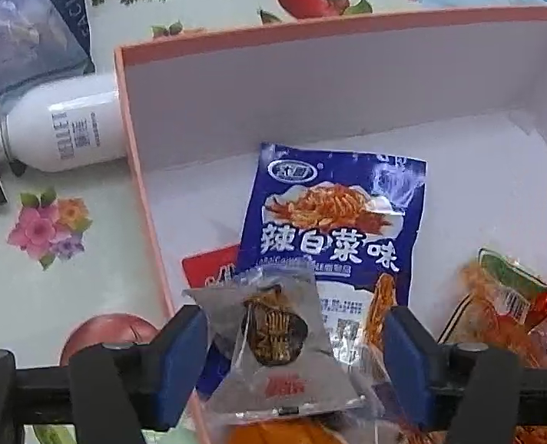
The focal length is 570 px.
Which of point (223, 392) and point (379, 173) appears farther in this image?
point (379, 173)

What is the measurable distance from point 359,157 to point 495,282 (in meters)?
0.122

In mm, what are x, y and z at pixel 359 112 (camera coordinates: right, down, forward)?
(62, -78, 402)

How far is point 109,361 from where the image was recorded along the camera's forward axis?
98 millimetres

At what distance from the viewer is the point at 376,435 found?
281 mm

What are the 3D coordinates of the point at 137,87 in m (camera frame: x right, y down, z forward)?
(-0.079, -0.076, 0.317)

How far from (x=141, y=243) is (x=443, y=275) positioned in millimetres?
200

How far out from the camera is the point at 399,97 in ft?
1.322

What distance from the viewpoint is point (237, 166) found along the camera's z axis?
0.398 metres

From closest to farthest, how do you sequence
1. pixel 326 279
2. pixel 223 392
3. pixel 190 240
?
1. pixel 223 392
2. pixel 326 279
3. pixel 190 240

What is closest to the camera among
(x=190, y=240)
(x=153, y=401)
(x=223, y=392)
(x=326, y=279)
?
(x=153, y=401)

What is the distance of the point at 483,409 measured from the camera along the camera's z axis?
8.1 centimetres

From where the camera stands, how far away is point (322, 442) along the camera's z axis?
278mm

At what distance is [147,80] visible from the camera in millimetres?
316

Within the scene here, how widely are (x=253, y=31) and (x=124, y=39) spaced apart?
18.1 cm

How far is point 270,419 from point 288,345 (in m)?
0.039

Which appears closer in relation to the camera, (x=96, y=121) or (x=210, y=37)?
(x=210, y=37)

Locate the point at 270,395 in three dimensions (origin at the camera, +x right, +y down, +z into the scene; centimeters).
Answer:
(-0.2, 8.5, 27.3)

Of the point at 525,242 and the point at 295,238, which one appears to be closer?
the point at 295,238

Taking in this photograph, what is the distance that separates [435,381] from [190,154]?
302 mm

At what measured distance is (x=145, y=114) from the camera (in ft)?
1.105

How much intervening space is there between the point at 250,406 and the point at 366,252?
0.398 feet

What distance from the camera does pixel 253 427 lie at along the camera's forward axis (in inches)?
10.90
